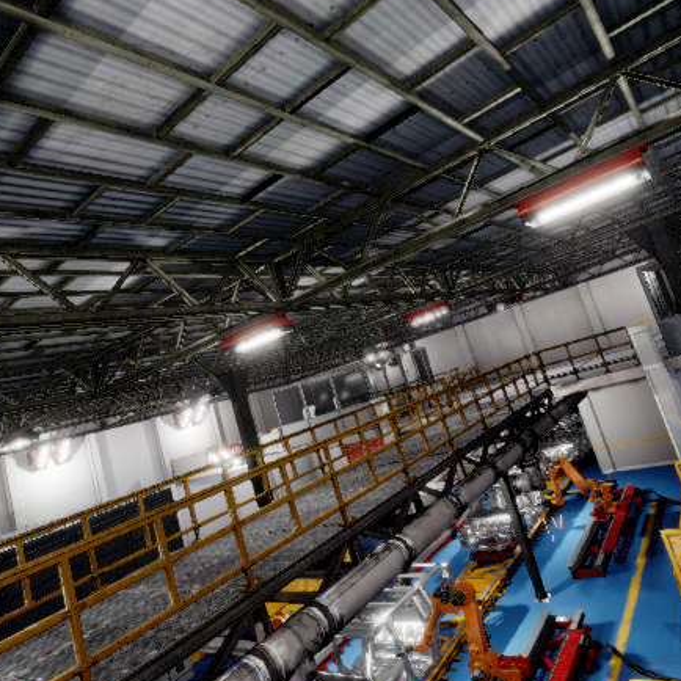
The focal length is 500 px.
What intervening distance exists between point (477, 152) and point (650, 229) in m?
7.66

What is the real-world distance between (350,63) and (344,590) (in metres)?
6.45

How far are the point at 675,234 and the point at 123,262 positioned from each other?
12.6 metres

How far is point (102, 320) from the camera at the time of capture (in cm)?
710

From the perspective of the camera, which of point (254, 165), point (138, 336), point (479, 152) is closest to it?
point (254, 165)

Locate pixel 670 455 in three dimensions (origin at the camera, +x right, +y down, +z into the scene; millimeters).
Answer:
(12488, 4285, 18706)

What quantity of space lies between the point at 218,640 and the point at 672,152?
42.8ft

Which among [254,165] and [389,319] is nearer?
[254,165]

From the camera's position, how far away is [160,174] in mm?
5716

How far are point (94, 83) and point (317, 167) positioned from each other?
315 centimetres

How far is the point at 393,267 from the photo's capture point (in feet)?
44.9

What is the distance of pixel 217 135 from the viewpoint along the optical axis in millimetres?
5327

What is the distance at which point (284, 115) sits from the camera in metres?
5.14

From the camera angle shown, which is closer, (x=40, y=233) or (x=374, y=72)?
(x=374, y=72)

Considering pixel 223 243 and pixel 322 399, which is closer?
pixel 223 243

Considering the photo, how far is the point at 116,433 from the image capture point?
30.3m

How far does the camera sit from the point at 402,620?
11567mm

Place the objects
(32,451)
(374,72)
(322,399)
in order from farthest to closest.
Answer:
(322,399), (32,451), (374,72)

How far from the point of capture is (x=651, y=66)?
21.1 feet

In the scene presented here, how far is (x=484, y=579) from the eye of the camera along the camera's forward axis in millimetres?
14162

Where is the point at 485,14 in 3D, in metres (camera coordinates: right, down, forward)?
(1.39, -3.11, 4.48)

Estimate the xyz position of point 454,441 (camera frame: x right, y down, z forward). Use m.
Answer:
(2.86, 2.46, 12.59)

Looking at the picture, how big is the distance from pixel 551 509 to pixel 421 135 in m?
15.6
